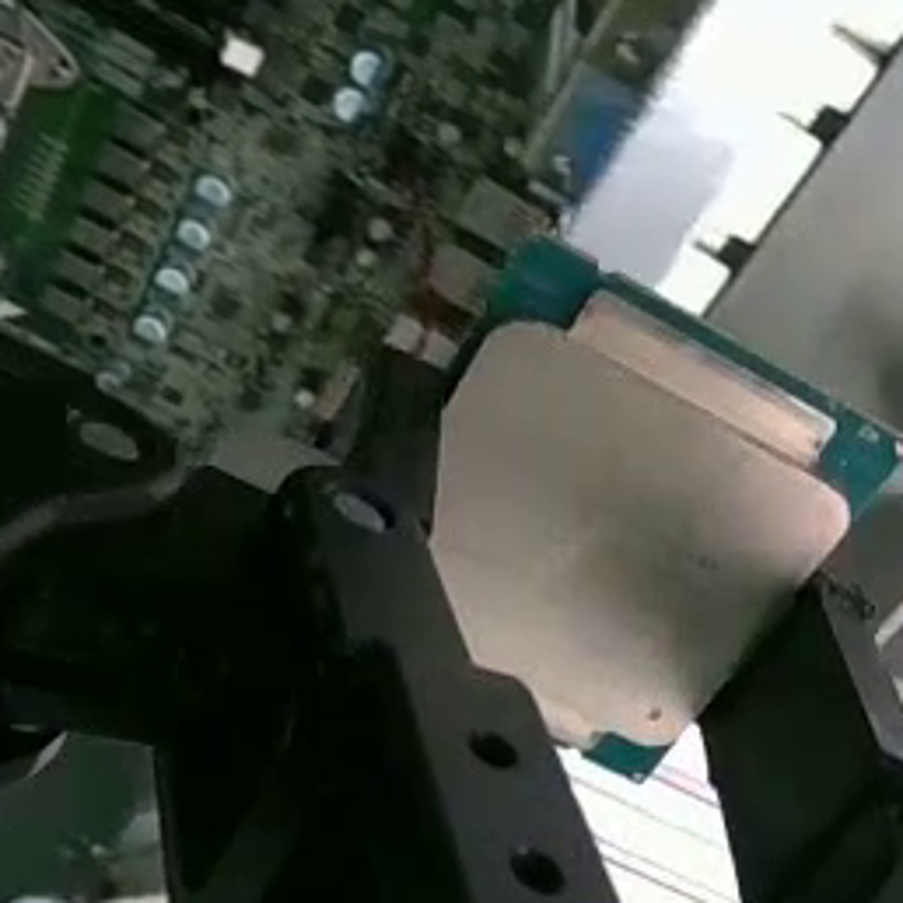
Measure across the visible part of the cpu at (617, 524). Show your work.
True span ≈ 4.1 cm
Edge pixels: (443, 423), (776, 616)
Span in the image = sqrt((776 - 443)^2 + (616 - 423)^2) = 385 px
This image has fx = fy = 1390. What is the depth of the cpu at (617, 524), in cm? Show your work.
Depth = focal length * true span / span in the image = 1390 * 4.1 / 385 = 14.8 cm
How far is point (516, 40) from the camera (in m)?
0.324
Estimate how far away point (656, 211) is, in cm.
19.2
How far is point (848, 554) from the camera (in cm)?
40.3
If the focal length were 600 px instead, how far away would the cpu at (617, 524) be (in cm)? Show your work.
Depth = focal length * true span / span in the image = 600 * 4.1 / 385 = 6.4 cm
